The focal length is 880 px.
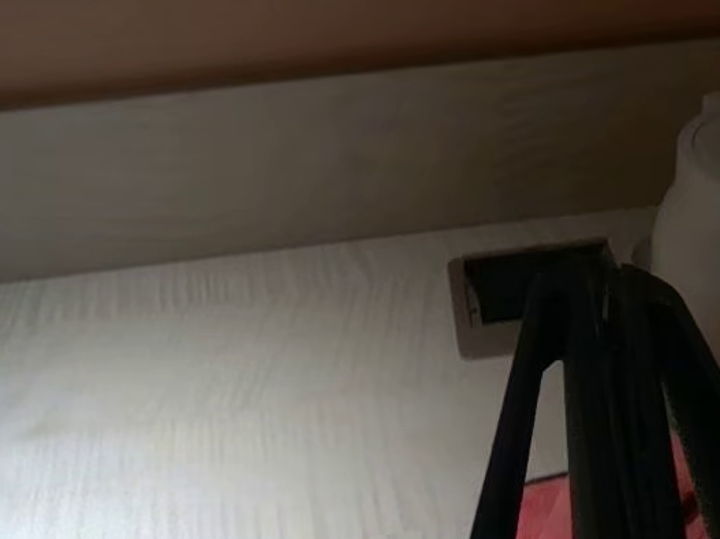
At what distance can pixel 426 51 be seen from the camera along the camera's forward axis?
2.388ft

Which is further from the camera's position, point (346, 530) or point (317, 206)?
point (317, 206)

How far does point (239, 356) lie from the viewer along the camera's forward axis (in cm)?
70.7

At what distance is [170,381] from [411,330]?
7.29 inches

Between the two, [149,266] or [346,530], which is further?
[149,266]

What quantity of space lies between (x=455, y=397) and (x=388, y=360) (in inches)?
2.69

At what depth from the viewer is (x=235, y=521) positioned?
0.571m

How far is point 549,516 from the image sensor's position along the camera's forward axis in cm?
48.3

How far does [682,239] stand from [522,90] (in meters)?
0.268

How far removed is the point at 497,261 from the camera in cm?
72.9

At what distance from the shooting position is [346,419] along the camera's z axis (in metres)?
0.629

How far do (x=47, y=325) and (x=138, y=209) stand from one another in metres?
0.121

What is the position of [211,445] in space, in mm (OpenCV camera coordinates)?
(-100, 123, 632)

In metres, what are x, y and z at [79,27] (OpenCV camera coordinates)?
(-0.204, -0.180, 0.730)

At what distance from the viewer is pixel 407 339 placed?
27.14 inches

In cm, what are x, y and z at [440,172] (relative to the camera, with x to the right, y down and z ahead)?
(7.2, -8.3, 76.8)

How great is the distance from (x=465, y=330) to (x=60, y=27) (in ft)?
1.248

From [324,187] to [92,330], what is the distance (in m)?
0.222

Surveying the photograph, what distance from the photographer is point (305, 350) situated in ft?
2.304

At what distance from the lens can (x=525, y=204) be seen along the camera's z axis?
30.83 inches

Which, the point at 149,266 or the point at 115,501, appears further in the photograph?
the point at 149,266
